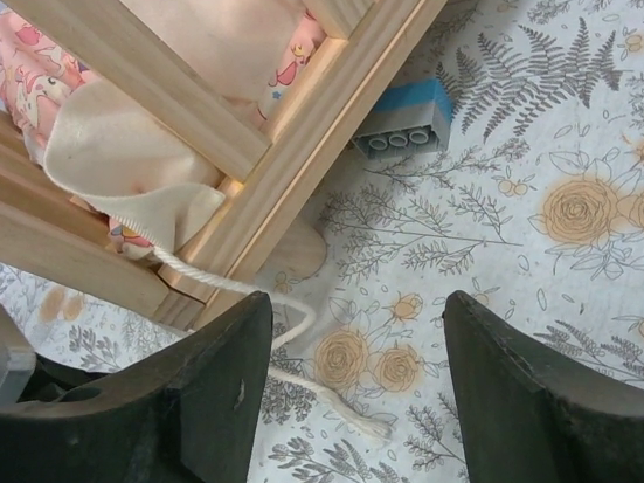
Please compute the straight-line distance between the surface at (2, 6) and the blue-grey block located at (400, 118).
=> Approximately 668 mm
What depth does the camera see the blue-grey block located at (400, 118) at?
=> Approximately 342 mm
From where this photo was taken, how far away is the surface at (519, 64)?
=> Approximately 346 mm
What's farther from the viewpoint: the surface at (122, 14) or the surface at (227, 387)?
=> The surface at (122, 14)
What depth does the camera see the surface at (447, 236) at?
=> Approximately 321 mm
Does the surface at (532, 276) fall at a range of less than 700 mm from the camera?
=> Yep
